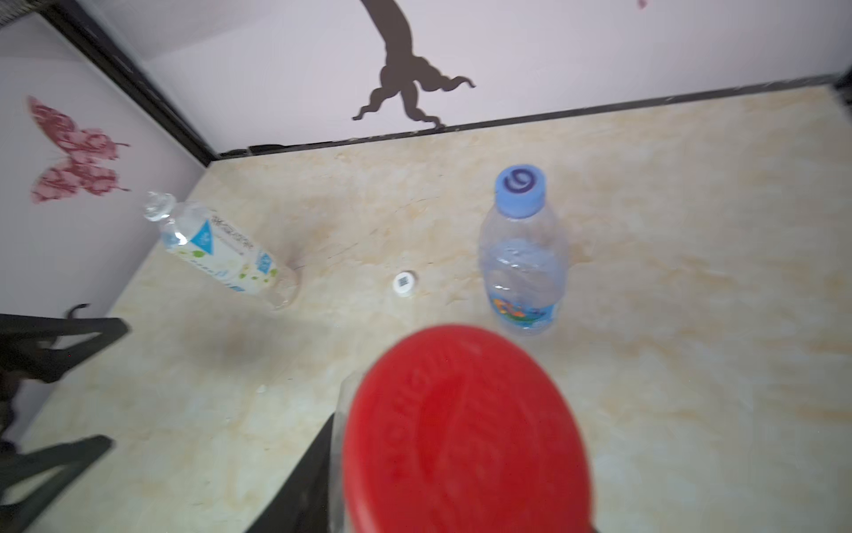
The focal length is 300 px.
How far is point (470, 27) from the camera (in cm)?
44.9
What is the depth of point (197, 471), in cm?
36.7
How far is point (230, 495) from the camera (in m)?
0.34
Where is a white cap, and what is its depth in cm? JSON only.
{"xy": [404, 282], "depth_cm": 40.1}
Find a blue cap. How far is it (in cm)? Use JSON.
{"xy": [522, 182], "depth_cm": 18.9}
